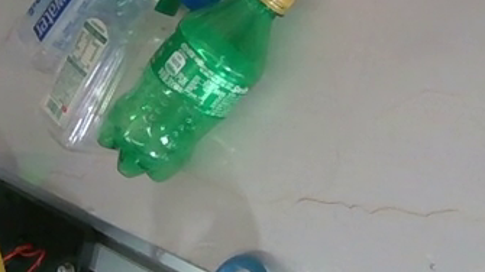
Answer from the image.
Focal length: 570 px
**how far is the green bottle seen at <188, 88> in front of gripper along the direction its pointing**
About 22.2 cm

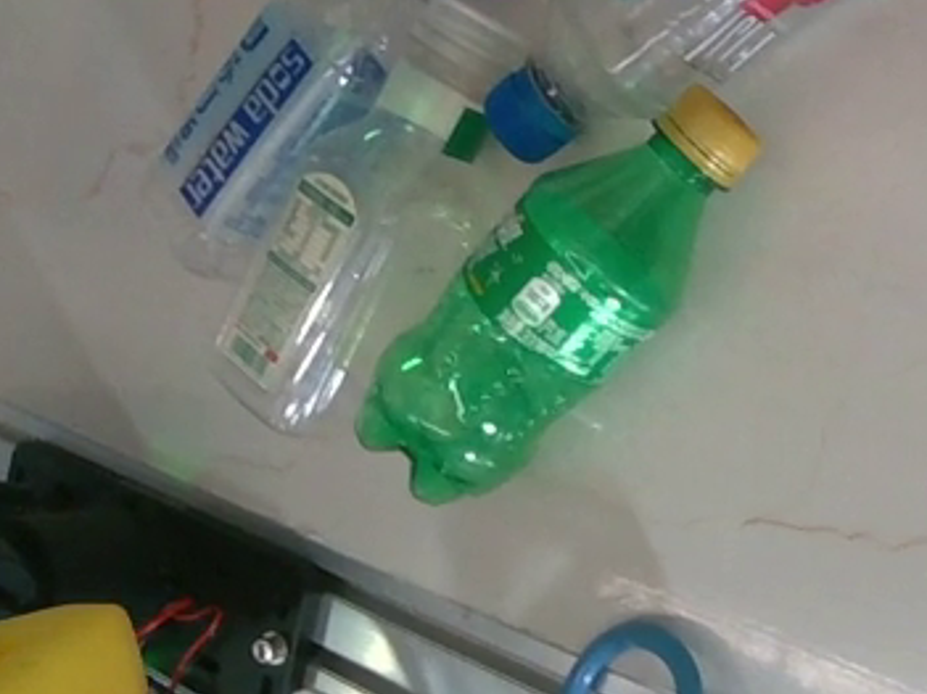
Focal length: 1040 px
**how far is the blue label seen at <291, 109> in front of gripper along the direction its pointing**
About 29.0 cm

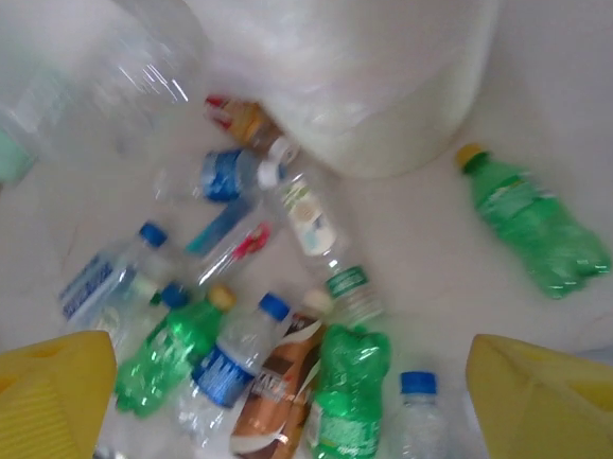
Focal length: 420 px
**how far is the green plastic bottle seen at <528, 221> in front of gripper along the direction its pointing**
About 23.4 cm

